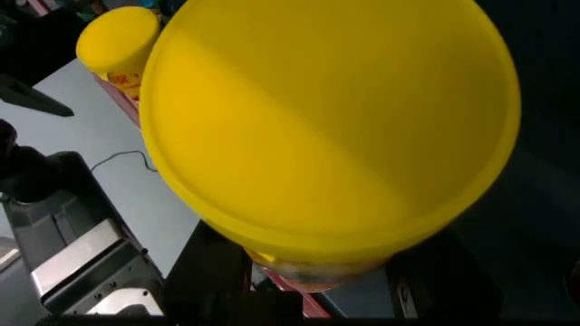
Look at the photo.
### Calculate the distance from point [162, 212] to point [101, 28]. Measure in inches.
50.5 in.

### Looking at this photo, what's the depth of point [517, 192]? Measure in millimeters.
326 mm.

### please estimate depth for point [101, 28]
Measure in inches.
9.2 in.

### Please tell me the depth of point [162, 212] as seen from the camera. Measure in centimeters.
139.3 cm.

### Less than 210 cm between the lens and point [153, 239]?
Yes.

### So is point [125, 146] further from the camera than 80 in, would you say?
No.

